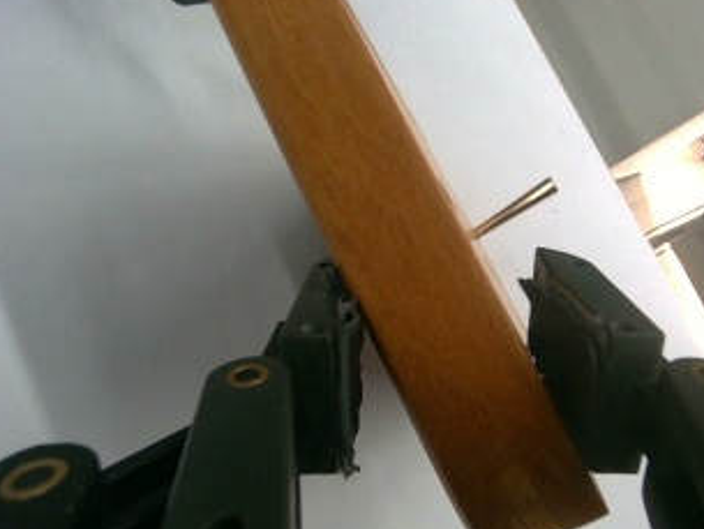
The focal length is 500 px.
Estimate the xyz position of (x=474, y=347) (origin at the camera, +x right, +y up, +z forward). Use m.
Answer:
(0.020, -0.014, 0.080)

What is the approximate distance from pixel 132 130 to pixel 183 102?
0.084 ft

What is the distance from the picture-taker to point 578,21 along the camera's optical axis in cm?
156.5

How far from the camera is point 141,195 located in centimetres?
17.4

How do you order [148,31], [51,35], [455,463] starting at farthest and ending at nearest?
[148,31] > [51,35] > [455,463]

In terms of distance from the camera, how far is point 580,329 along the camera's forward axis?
7.7cm

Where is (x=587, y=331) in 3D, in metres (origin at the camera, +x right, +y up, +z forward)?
(0.037, -0.010, 0.075)

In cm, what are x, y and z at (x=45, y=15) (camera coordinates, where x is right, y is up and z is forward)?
(-10.3, 8.4, 18.0)

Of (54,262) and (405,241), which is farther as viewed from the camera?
(54,262)

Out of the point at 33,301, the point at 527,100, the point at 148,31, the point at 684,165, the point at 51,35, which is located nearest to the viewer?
the point at 33,301

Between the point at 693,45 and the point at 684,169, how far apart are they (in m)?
1.41

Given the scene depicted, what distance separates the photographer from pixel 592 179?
0.39 meters

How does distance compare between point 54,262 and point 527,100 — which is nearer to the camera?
point 54,262

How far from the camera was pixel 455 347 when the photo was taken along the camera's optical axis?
80 millimetres

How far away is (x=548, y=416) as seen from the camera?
0.08 meters

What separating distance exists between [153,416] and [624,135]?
1.73m

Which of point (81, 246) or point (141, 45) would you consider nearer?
point (81, 246)

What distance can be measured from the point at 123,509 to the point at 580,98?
5.999 ft

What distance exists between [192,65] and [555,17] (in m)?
1.76

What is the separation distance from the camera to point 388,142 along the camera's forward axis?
0.280ft

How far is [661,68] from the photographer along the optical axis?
142.0 cm

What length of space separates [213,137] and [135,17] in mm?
55

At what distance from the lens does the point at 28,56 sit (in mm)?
171
